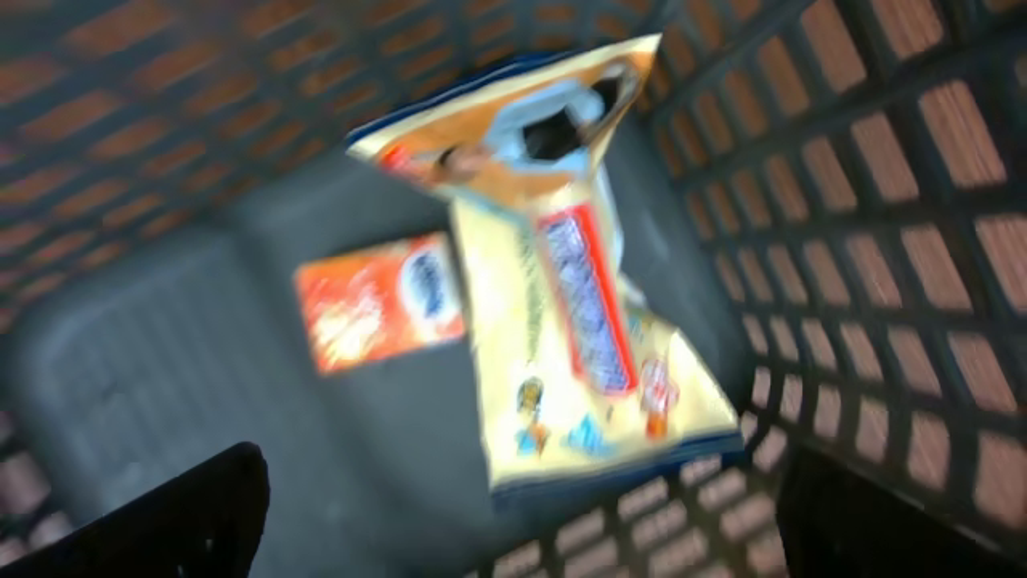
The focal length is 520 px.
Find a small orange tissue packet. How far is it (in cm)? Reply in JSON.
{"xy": [379, 297], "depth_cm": 25.7}
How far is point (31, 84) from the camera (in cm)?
14.3
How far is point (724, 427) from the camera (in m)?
0.258
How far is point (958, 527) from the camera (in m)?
0.165
